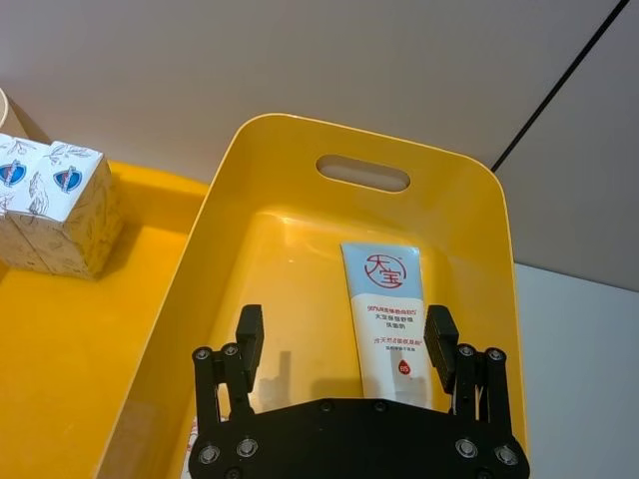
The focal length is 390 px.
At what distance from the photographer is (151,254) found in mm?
345

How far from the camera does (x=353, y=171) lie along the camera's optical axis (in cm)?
33.6

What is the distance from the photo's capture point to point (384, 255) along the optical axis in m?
0.374

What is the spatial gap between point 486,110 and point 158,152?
281mm

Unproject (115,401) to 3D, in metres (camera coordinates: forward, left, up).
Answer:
(0.287, 0.152, -0.120)

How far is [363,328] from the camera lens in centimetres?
33.2

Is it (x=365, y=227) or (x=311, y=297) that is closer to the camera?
(x=311, y=297)

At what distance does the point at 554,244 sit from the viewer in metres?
0.367

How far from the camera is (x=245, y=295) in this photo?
0.342 meters

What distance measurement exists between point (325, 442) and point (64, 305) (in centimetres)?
29.2

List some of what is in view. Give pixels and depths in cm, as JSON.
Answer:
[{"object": "deep yellow bin", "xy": [262, 175], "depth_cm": 34.2}, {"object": "squeeze tube", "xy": [388, 317], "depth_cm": 33.9}]

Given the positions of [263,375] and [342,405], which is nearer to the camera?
[342,405]

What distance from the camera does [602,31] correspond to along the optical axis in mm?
206

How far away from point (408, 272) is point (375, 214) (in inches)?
2.48

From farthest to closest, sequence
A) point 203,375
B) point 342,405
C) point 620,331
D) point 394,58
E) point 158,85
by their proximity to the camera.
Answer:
1. point 620,331
2. point 158,85
3. point 394,58
4. point 203,375
5. point 342,405

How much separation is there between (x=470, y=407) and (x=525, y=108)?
20.6 centimetres

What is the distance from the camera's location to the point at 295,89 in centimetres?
27.7

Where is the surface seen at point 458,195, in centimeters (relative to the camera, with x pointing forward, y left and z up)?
(32.2, -11.3, 3.6)
